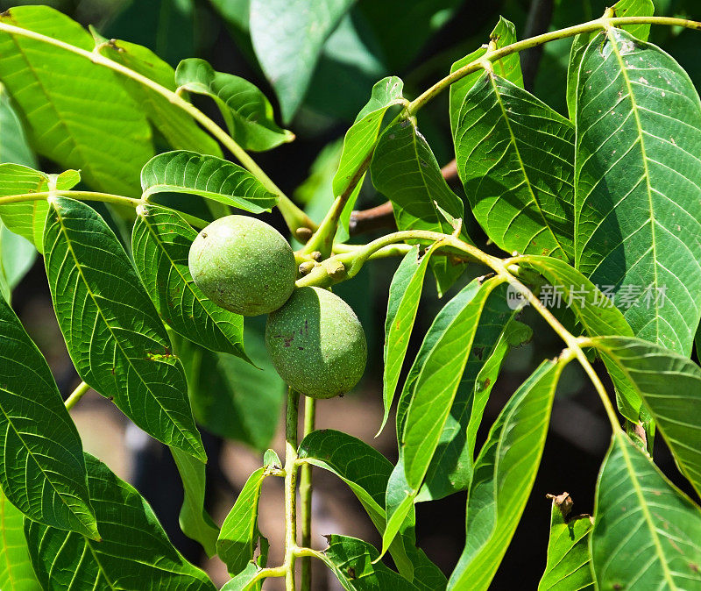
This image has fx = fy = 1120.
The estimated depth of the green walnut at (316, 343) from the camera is 0.443 meters.
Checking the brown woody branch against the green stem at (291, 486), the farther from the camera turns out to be the brown woody branch.
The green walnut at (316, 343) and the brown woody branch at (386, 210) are 0.179 meters apart.
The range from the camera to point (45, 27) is 0.547 meters.
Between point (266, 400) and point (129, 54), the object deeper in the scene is point (266, 400).
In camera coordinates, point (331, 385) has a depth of 0.442 meters.
